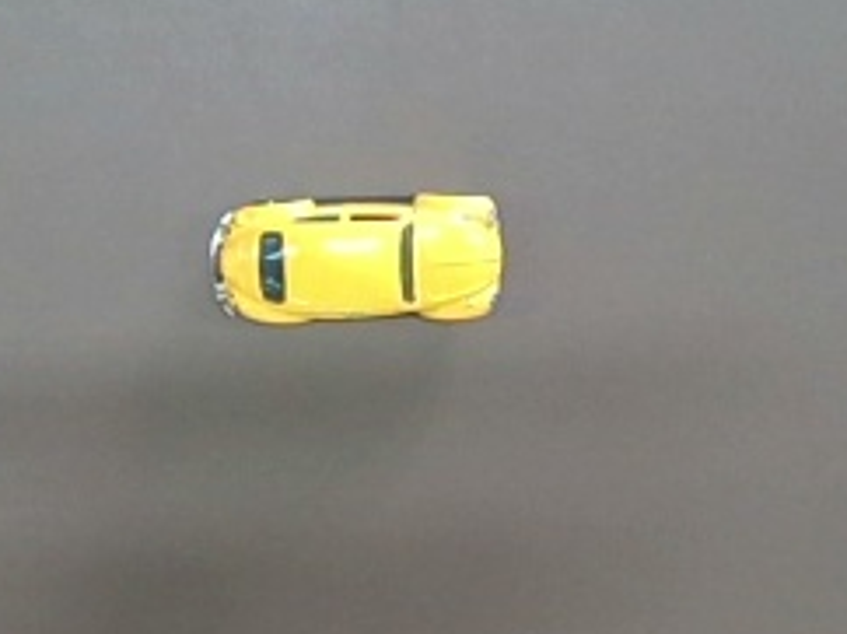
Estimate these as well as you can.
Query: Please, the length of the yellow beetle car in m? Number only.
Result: 0.108
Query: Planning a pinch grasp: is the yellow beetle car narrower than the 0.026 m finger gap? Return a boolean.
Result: false
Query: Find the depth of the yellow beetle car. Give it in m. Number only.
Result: 0.494
